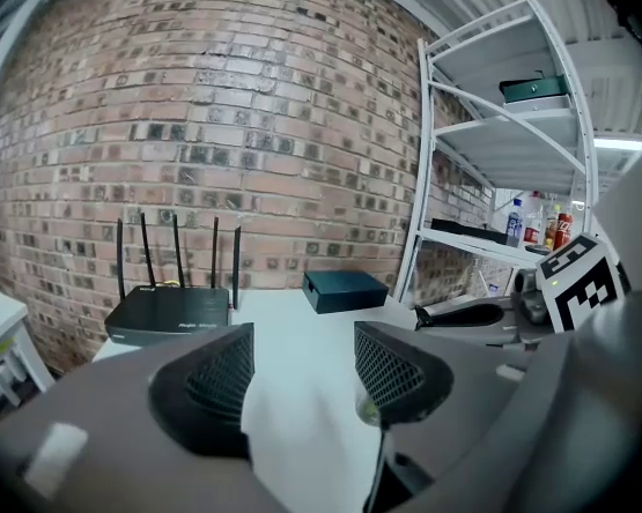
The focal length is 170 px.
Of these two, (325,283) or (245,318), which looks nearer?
(245,318)

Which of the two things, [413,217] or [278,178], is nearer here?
[278,178]

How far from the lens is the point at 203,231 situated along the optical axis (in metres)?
0.42

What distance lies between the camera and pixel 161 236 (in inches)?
14.82

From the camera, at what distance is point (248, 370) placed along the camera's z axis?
0.09 metres

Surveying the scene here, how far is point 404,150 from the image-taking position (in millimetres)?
601

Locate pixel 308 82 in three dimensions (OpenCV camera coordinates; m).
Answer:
(-0.029, -0.541, 0.395)

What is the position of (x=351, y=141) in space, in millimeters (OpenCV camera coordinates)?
(106, -380, 509)

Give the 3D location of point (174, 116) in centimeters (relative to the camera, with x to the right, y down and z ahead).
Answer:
(-39.3, -37.5, 28.9)

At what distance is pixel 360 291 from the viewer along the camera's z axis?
50.4 centimetres

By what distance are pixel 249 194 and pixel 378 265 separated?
55.1 centimetres

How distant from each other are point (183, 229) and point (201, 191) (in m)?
0.12

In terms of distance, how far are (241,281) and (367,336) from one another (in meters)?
0.50

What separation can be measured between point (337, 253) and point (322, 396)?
0.44 m

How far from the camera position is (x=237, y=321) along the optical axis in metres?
0.37

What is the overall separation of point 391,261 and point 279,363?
0.60 metres

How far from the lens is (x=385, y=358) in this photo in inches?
2.88

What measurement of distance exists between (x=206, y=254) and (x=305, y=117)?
1.671 feet

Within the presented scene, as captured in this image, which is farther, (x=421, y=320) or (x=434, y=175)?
(x=434, y=175)

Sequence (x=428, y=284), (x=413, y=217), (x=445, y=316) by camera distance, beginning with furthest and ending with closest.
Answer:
(x=428, y=284)
(x=413, y=217)
(x=445, y=316)

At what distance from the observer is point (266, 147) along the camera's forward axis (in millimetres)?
421

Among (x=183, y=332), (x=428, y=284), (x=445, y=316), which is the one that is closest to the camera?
(x=445, y=316)

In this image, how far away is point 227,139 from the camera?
37.2 cm
